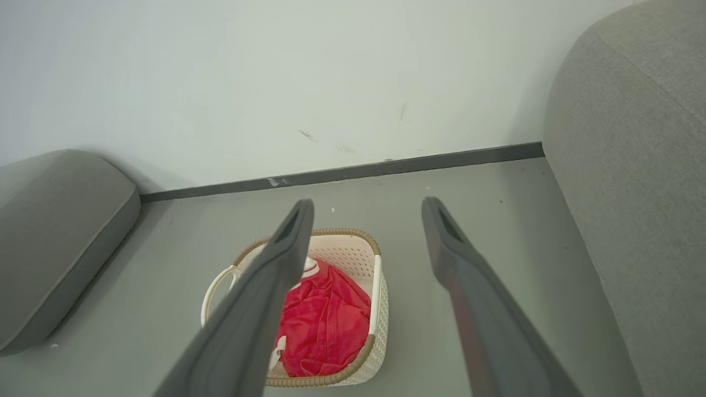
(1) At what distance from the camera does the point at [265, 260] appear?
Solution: 7.7 centimetres
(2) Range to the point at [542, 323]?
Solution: 40.9 centimetres
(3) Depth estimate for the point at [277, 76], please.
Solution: 56.7 centimetres
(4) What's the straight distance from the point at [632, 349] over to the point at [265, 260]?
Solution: 39.4 centimetres
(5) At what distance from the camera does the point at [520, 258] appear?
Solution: 48.3 centimetres
